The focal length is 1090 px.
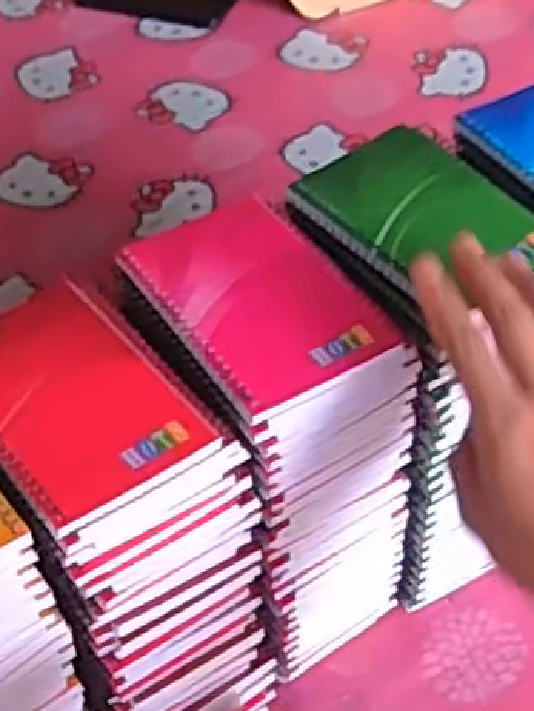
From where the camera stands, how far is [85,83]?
1.149 metres

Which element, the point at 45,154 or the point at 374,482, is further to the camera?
the point at 45,154

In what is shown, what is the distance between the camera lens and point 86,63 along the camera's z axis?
1172mm

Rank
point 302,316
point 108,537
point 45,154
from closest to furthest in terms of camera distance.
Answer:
1. point 108,537
2. point 302,316
3. point 45,154

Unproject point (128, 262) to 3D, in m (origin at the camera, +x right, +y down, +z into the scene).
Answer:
(-0.068, -0.044, 0.551)

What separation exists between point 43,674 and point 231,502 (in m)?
0.120

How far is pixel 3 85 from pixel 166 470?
2.617 feet

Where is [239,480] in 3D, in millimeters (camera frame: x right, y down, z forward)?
(-13, 58, 500)

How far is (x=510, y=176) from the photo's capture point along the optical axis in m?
0.584

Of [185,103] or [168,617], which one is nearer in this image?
[168,617]

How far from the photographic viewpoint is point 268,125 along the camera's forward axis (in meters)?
1.084

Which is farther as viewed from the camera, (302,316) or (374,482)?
(374,482)

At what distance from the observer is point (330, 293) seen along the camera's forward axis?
0.523m

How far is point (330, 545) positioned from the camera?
23.28 inches

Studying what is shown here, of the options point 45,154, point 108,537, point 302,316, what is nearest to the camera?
point 108,537

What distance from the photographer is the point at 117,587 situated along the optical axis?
1.583 feet

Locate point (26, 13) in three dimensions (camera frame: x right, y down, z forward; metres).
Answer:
(-0.255, -0.358, 1.252)

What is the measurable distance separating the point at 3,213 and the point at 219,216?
19.60 inches

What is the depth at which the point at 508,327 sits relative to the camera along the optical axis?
0.464m

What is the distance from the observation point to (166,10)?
1231 millimetres

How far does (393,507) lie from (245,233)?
0.174m

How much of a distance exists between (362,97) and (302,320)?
64.1cm

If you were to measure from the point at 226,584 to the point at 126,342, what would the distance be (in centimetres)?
13.0
